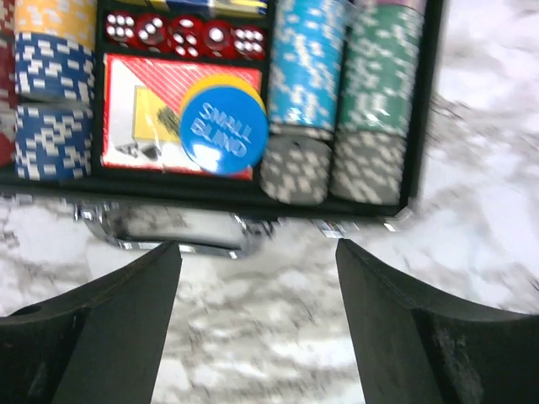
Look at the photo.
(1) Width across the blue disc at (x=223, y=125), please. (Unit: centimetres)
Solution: roughly 5.0 cm
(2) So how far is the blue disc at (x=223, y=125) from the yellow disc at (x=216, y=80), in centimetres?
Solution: roughly 2.8 cm
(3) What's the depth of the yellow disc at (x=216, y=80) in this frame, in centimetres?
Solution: Roughly 19.0 cm from the viewpoint.
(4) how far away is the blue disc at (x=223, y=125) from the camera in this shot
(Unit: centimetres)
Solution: The blue disc at (x=223, y=125) sits about 18.7 cm away.
